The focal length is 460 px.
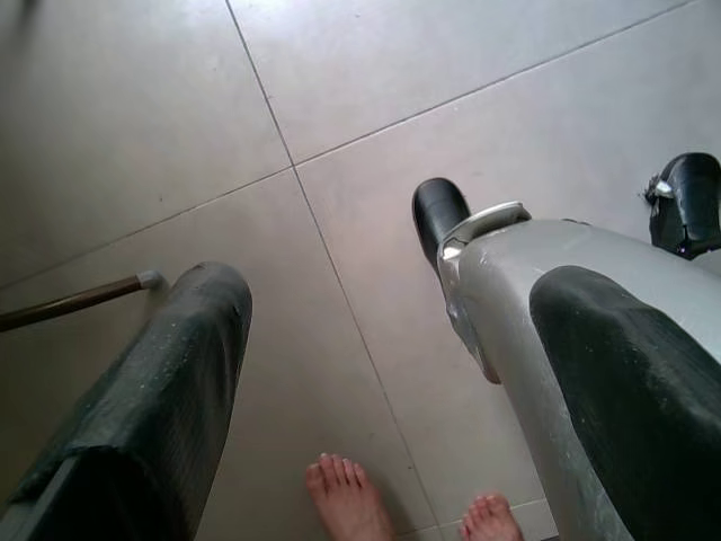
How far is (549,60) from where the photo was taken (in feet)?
1.89

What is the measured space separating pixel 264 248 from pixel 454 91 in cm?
33.4

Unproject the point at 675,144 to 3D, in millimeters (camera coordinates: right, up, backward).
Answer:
(387, 154, -576)

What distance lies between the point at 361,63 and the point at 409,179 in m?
0.16

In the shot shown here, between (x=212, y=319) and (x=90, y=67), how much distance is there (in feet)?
2.35

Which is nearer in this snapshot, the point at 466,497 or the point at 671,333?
the point at 671,333

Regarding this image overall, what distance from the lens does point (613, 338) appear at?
0.07 metres

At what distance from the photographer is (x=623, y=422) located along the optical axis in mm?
69

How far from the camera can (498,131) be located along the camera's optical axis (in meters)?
0.60

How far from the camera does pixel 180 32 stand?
60.8 centimetres

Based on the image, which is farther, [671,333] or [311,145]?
[311,145]

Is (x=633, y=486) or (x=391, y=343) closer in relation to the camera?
(x=633, y=486)

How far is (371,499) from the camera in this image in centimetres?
61.5

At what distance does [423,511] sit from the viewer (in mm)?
713

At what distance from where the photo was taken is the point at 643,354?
66 mm

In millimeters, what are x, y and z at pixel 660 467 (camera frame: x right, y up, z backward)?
(39, -27, -62)

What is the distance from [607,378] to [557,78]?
0.60 m

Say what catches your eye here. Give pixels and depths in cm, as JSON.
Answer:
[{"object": "thin rod", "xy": [78, 298], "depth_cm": 54.3}]
